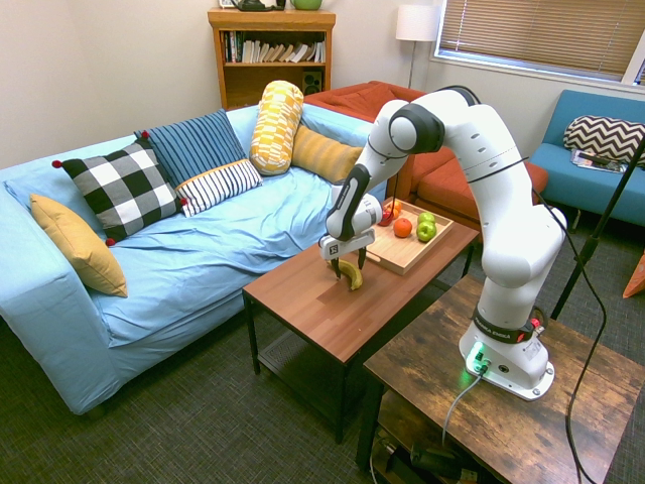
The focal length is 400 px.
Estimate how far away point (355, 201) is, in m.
1.052
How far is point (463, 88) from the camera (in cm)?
87.7
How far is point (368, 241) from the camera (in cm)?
135.6
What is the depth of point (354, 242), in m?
1.329
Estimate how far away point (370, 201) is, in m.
1.170
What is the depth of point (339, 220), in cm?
111.2
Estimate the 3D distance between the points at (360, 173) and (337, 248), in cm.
35.5
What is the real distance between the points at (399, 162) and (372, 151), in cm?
7.4
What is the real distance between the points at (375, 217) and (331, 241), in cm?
18.4
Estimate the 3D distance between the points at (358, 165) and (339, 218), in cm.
16.4
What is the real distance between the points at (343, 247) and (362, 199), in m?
0.296
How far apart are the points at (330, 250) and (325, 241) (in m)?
0.037
